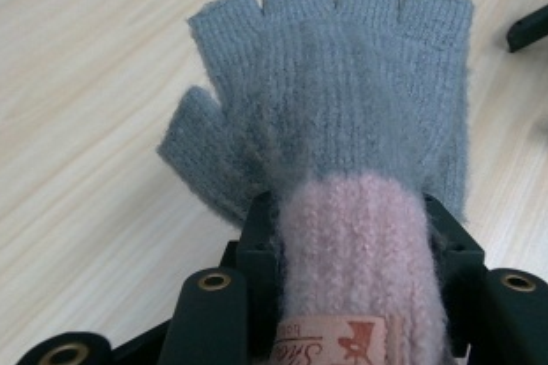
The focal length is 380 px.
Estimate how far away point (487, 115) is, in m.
0.267
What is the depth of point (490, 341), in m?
0.067
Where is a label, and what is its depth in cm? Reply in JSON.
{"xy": [328, 350], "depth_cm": 6.5}
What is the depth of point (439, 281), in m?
0.078
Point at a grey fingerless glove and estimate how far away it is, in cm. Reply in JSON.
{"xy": [332, 97], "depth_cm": 9.2}
